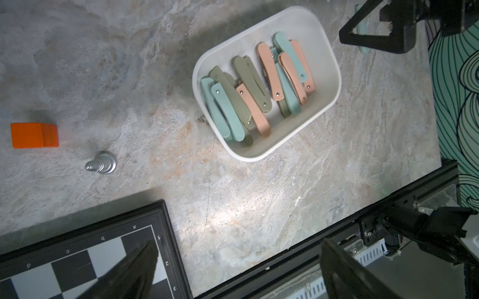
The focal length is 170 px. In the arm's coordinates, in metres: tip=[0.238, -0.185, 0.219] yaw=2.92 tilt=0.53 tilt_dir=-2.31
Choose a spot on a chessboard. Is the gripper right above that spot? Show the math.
Chessboard: pixel (54, 269)
Spot straight below the gripper: (203, 181)
Gap right in the picture ≈ -0.187 m
Gap up in the picture ≈ -0.087 m
Picture right, in the arm's axes = (cos(yaw), sin(yaw)) = (cos(2.92), sin(2.92)) = (-0.976, 0.220)
Picture up, in the arm's axes = (-sin(yaw), cos(yaw)) = (-0.220, -0.976)
Move = gap right · picture right + gap up · picture up = -0.187 · (-0.976, 0.220) + (-0.087) · (-0.220, -0.976) = (0.202, 0.044) m
New position = tip + move = (0.238, -0.185) + (0.202, 0.044) = (0.440, -0.141) m
Length of the move = √(0.202² + 0.044²) = 0.207 m
Lined up (within 0.02 m)? 0.207 ≥ 0.02, so no
